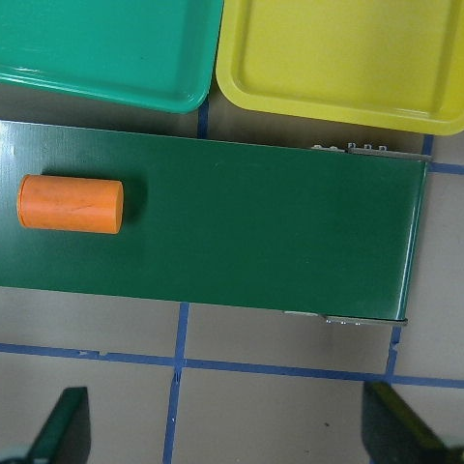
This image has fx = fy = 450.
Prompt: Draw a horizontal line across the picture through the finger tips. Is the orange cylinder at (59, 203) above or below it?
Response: Above

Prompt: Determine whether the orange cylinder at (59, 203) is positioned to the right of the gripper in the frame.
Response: No

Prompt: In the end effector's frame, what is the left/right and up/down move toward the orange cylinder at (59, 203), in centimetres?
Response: left by 12.1 and up by 5.7

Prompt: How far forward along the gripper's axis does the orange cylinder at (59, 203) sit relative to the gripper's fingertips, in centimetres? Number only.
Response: 22.2

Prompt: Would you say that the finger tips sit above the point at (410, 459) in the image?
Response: Yes

